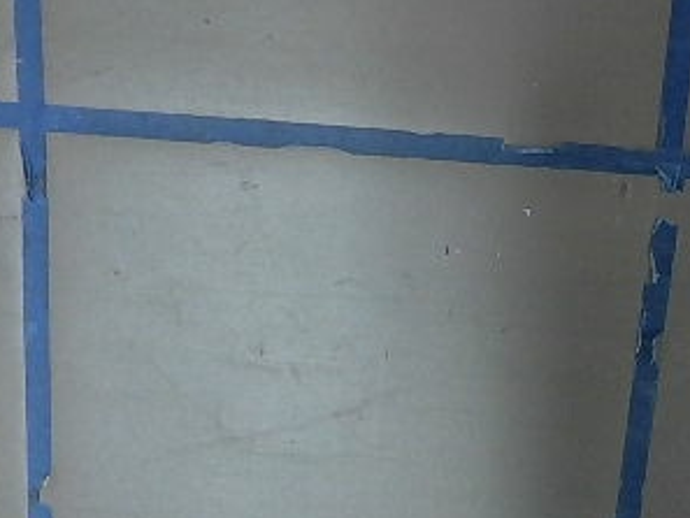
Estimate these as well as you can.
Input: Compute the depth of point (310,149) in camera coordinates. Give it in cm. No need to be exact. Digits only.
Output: 41
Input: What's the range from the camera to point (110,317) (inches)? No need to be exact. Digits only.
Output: 17
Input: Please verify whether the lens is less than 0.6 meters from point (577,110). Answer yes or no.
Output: Yes.
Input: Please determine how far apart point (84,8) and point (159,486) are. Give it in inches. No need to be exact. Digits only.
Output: 8
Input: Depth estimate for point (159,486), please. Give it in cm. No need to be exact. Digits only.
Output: 45
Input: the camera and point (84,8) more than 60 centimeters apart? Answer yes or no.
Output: No.
